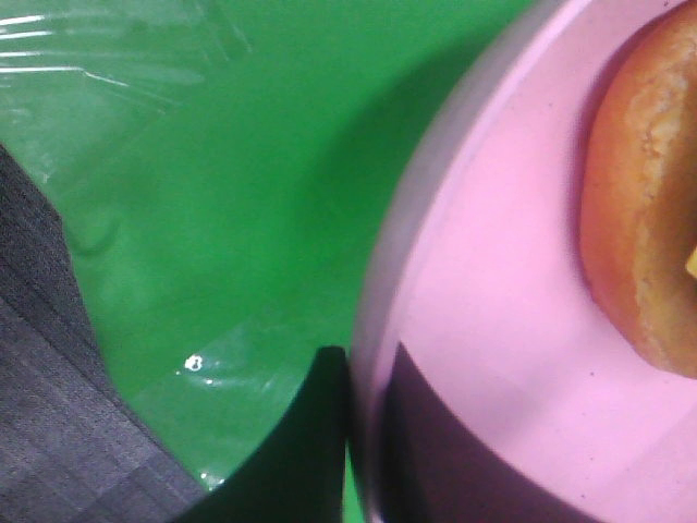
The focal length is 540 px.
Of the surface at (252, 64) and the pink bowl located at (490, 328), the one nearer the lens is the pink bowl located at (490, 328).
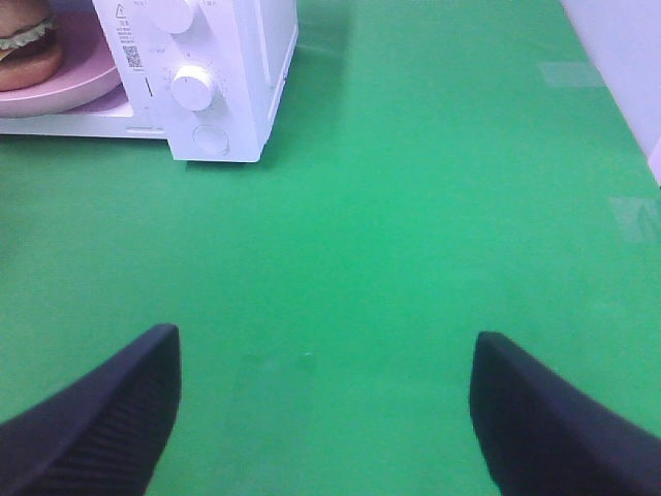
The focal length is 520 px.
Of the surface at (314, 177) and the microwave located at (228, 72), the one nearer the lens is the microwave located at (228, 72).
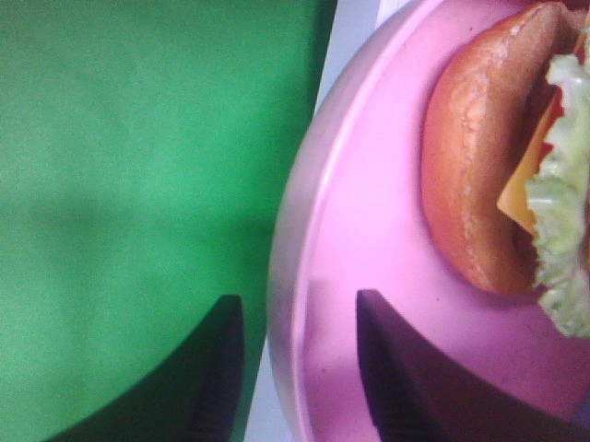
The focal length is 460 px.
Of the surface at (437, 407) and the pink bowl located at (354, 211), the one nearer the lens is the surface at (437, 407).
